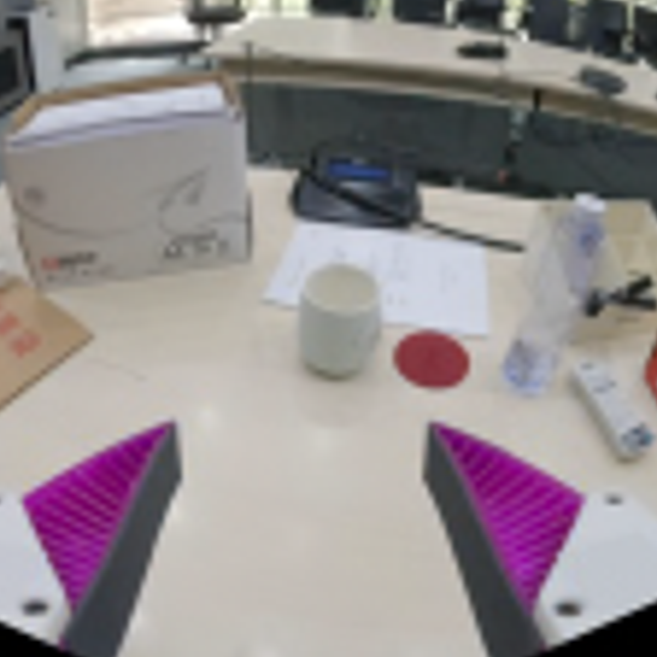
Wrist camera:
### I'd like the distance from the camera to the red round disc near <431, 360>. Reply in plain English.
The depth at the red round disc near <431, 360> is 594 mm.

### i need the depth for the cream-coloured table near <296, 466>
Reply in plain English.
Seen from the camera, the cream-coloured table near <296, 466> lies at a depth of 484 mm.

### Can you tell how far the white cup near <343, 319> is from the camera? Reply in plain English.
From the lens, the white cup near <343, 319> is about 506 mm away.

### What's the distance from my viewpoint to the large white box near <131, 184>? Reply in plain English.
In camera coordinates, the large white box near <131, 184> has a depth of 575 mm.

